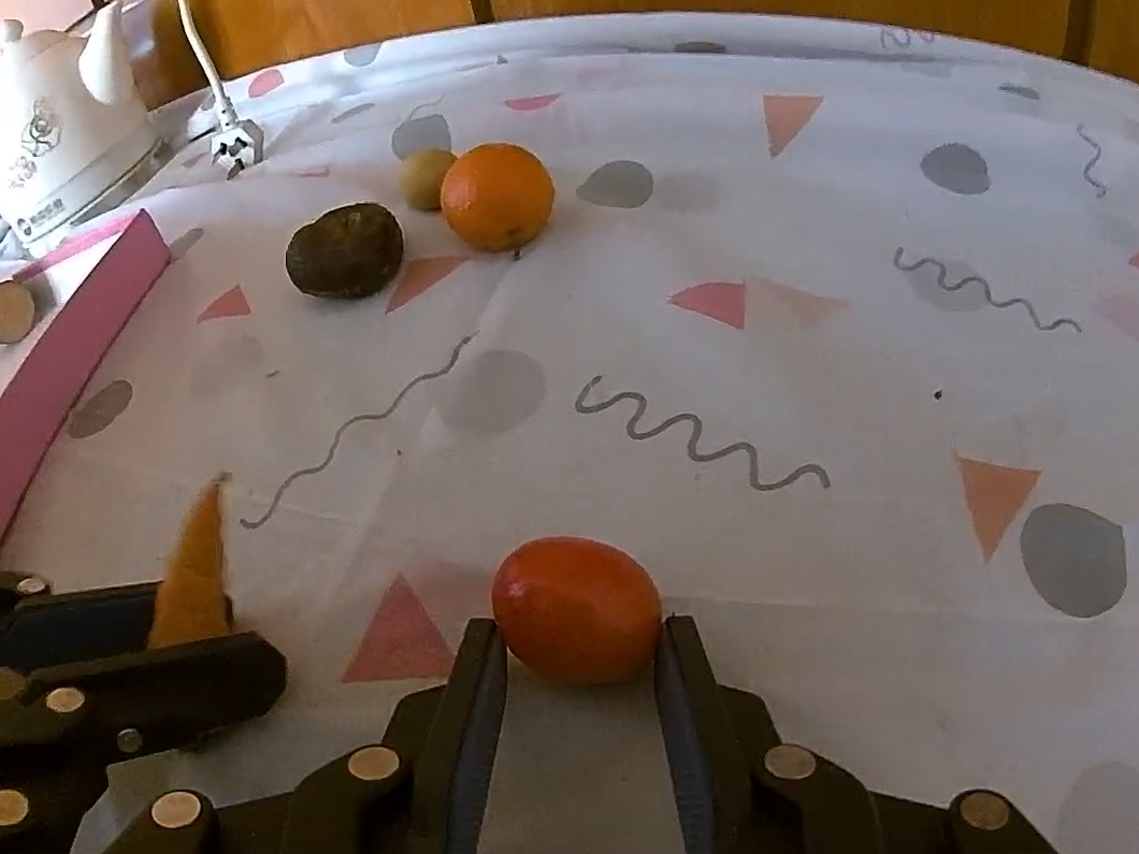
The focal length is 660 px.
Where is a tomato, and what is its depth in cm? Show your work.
Location: (575, 595)
Edge pixels: (492, 612), (662, 612)
Apparent size = 662 - 492 = 170 px
Real size ≈ 3.0 cm
Depth = focal length × real size / apparent size = 660 × 3.0 / 170 = 11.6 cm
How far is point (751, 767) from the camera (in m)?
0.079
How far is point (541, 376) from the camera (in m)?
0.181
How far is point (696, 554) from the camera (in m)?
0.137
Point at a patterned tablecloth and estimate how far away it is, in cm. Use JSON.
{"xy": [863, 357], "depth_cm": 16.9}
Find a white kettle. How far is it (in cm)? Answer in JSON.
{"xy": [57, 142], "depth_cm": 32.5}
